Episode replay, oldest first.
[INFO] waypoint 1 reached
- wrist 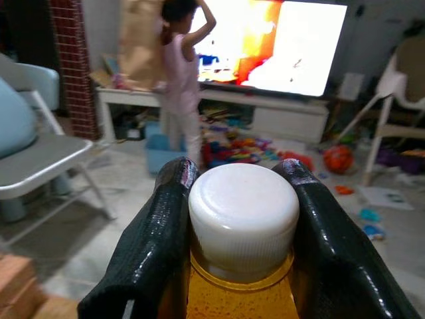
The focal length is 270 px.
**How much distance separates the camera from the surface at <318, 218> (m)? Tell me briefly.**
0.06 m or so.

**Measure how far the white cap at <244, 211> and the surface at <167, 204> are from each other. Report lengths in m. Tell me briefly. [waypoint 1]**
Around 0.02 m, point to point.

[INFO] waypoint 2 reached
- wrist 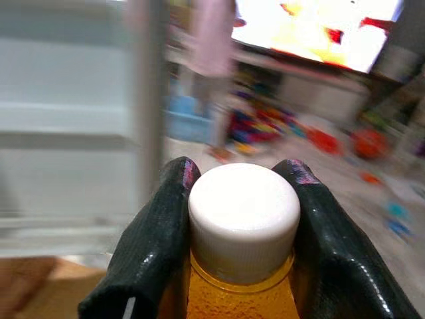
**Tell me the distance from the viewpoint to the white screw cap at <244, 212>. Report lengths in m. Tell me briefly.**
About 0.06 m from the camera.

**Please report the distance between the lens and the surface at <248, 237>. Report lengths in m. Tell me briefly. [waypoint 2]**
Around 0.06 m.

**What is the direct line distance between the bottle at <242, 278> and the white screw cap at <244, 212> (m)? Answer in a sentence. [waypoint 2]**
That's roughly 0.02 m.

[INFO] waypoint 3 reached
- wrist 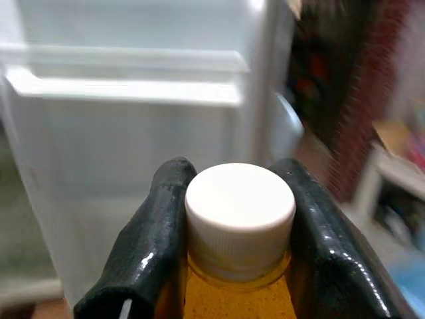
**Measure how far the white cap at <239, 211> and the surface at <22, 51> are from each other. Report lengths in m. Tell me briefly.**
0.40 m

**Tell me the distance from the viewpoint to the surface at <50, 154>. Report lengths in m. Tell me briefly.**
0.42 m from the camera.

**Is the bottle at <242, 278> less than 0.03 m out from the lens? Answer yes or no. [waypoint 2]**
no

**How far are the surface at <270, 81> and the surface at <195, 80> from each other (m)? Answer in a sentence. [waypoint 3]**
My estimate is 0.10 m.

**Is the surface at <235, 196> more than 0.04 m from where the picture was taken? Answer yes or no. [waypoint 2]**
yes

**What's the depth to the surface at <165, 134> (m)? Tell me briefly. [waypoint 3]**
0.41 m, roughly.

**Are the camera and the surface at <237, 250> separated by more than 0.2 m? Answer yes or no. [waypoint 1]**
no

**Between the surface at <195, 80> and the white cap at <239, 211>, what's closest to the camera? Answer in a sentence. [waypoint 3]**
The white cap at <239, 211> is closer.

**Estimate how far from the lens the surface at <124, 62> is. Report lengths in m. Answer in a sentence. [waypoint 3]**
That's 0.35 m.

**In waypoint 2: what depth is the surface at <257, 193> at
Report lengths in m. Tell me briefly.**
0.07 m, roughly.

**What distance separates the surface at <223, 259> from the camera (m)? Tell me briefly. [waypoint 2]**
Roughly 0.06 m from the viewpoint.

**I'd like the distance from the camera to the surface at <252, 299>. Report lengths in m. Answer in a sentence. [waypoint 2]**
It's 0.07 m away.

